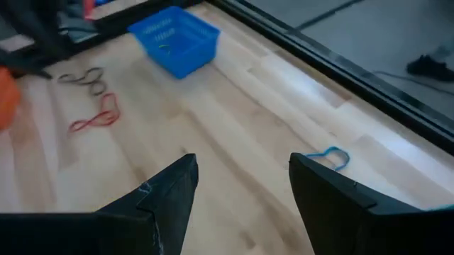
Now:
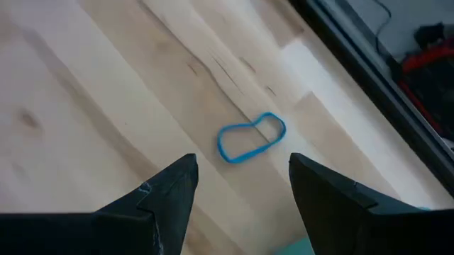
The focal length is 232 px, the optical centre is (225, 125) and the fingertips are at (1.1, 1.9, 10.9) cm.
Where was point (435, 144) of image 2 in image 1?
out of view
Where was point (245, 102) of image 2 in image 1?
[315, 141]
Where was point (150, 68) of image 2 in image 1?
[250, 124]
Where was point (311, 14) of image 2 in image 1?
[355, 88]
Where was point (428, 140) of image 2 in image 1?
out of view
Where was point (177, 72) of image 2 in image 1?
[267, 126]
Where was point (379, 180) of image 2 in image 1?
out of view
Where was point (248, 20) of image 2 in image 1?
[310, 95]
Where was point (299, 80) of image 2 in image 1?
[354, 127]
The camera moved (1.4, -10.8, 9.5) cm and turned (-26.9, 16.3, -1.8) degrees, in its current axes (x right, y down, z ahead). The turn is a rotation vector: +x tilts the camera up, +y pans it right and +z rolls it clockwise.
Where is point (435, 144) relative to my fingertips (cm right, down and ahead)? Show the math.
Same point in image 1: out of view, so can't triangulate
Depth ≈ 25.0 cm
Right of the camera ≈ 22.9 cm
Down from the camera ≈ 2.0 cm
From the fingertips = (right, down, depth) − fingertips = (22.9, 2.0, 25.0) − (1.1, 1.9, 10.9) = (21.8, 0.1, 14.1) cm
Between the fingers? no
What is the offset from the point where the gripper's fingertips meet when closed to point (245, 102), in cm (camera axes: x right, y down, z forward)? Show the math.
Same point in image 1: (315, 141)
Lens distortion: small
With the camera's turn undone = (315, 141) rotated by (26.9, -16.3, 1.8) degrees = (249, 31)
Parallax in y = 31 − 102 = -71 px
Pixels from centre = 31 − 125 = -94 px
Depth = (focal length × move down − pixels from centre × move ahead) ÷ parallax = (232 × (-10.8) − (-94) × 9.5) ÷ (-71) = (-2505.6 − (-893)) ÷ (-71) = -1612.6 ÷ (-71) = 22.7 cm
Right of the camera = (x − centre x) × depth ÷ focal length = (245 − 225) × 22.7 ÷ 232 = 2.0 cm
Down from the camera = (y − centre y) × depth ÷ focal length = (102 − 125) × 22.7 ÷ 232 = -2.3 cm
From the fingertips = (right, down, depth) − fingertips = (2.0, -2.3, 22.7) − (1.1, 1.9, 10.9) = (0.9, -4.2, 11.8) cm
Between the fingers? no
